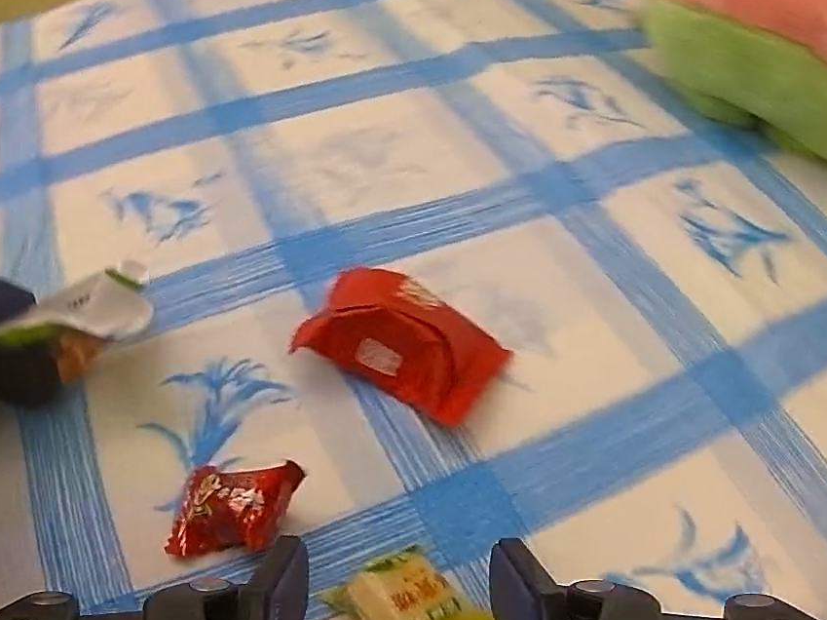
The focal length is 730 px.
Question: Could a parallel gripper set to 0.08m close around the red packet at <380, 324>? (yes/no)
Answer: Yes

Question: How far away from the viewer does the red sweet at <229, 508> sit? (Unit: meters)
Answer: 0.191

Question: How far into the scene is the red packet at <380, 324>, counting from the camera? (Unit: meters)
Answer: 0.228

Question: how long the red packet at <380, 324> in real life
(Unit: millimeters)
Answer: 58

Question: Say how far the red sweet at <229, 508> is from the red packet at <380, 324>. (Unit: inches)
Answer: 3.0

